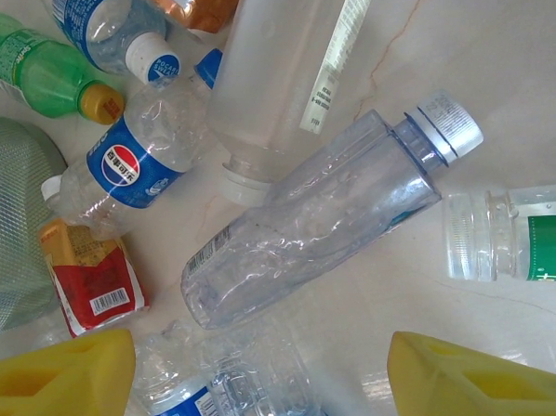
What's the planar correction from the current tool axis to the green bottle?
Left by 17.0 centimeters, up by 4.8 centimeters.
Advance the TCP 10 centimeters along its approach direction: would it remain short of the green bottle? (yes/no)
Yes.
